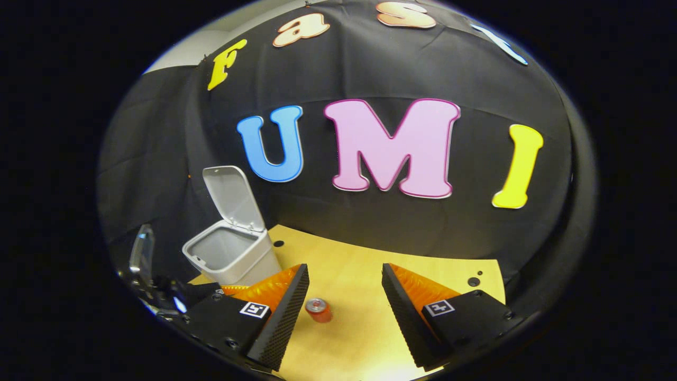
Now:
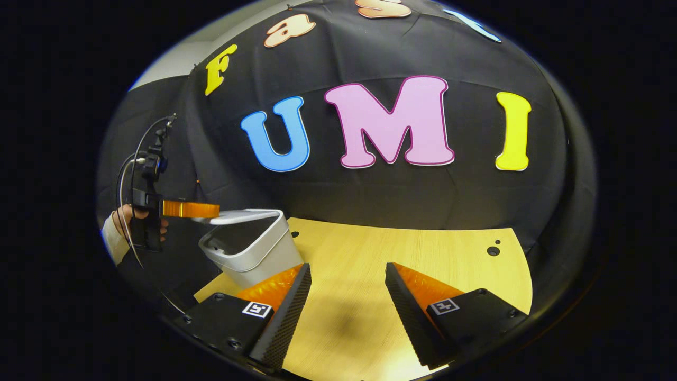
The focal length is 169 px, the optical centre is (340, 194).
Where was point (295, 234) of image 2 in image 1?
[280, 243]
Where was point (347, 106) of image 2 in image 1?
[346, 124]
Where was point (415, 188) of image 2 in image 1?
[406, 215]
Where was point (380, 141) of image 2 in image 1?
[376, 166]
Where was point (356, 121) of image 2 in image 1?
[354, 142]
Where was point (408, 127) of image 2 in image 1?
[408, 155]
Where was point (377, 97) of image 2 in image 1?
[381, 117]
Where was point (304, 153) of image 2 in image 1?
[297, 166]
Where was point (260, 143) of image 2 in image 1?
[254, 150]
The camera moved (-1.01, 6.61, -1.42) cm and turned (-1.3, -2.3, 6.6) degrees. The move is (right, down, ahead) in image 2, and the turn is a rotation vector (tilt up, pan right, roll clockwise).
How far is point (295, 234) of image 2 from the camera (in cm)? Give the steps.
In image 1: (280, 243)
Lens distortion: too large to triangulate
Depth by eye ≈ 82.2 cm
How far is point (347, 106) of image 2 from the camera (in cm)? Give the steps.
In image 1: (346, 124)
Lens distortion: too large to triangulate
Depth by eye ≈ 45.1 cm
